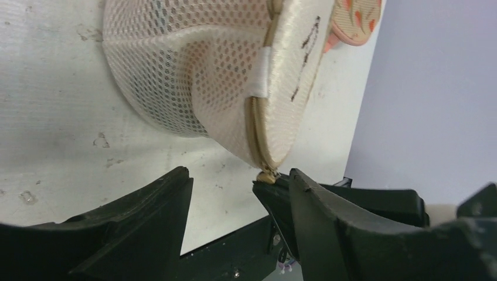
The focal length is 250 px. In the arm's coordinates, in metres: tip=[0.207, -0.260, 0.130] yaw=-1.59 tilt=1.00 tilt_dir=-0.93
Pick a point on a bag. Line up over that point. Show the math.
Bag: at (214, 60)
Spot straight below the gripper: (136, 132)
Error right in the picture ≈ 0.004 m
Error up in the picture ≈ 0.062 m
Picture right, in the arm's axes = (cos(yaw), sin(yaw)) = (cos(-1.59), sin(-1.59)) = (-0.019, -1.000)
Picture up, in the arm's axes = (-sin(yaw), cos(yaw)) = (1.000, -0.019)
Move = error right × picture right + error up × picture up = 0.004 × (-0.019, -1.000) + 0.062 × (1.000, -0.019) = (0.062, -0.005) m
New position = tip + move = (0.207, -0.260) + (0.062, -0.005) = (0.269, -0.265) m
Distance to move = √(0.062² + (-0.005)²) = 0.062 m
Already lined up (within 0.02 m)? 0.062 ≥ 0.02, so no
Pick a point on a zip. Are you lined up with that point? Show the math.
Zip: at (268, 175)
Spot straight below the gripper: (136, 132)
Error right in the picture ≈ 0.047 m
Error up in the picture ≈ -0.025 m
Picture right, in the arm's axes = (cos(yaw), sin(yaw)) = (cos(-1.59), sin(-1.59)) = (-0.019, -1.000)
Picture up, in the arm's axes = (-sin(yaw), cos(yaw)) = (1.000, -0.019)
Move = error right × picture right + error up × picture up = 0.047 × (-0.019, -1.000) + (-0.025) × (1.000, -0.019) = (-0.026, -0.047) m
New position = tip + move = (0.207, -0.260) + (-0.026, -0.047) = (0.181, -0.307) m
Distance to move = √((-0.026)² + (-0.047)²) = 0.054 m
Lined up (within 0.02 m)? 0.054 ≥ 0.02, so no
